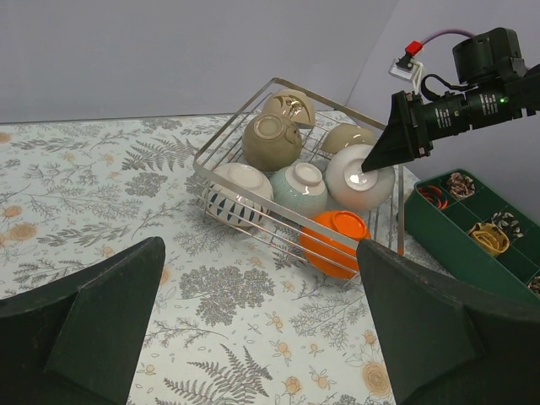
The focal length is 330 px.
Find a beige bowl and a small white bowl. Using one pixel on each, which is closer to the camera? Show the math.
Beige bowl: at (289, 103), depth ≈ 63.5 cm
Small white bowl: at (359, 190), depth ≈ 54.1 cm
Compare the depths: 54.1 < 63.5
Closer: small white bowl
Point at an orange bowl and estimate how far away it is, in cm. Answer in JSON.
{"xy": [346, 223], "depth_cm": 48.8}
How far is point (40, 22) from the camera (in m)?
0.492
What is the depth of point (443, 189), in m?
0.688
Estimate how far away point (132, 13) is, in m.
0.548
